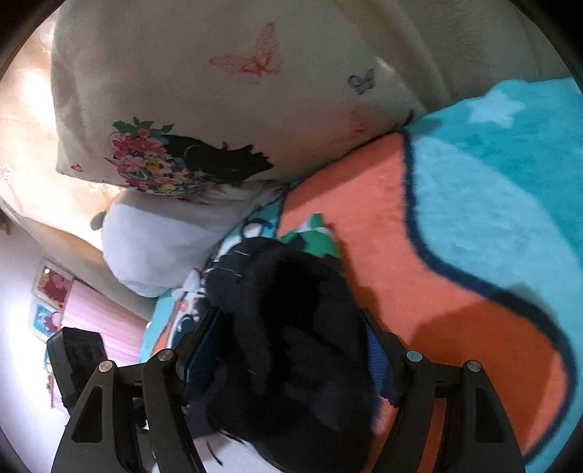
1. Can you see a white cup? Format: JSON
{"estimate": false}
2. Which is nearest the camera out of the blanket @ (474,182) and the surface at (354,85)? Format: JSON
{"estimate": "blanket @ (474,182)"}
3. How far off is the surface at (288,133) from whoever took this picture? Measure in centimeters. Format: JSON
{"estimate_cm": 13.7}
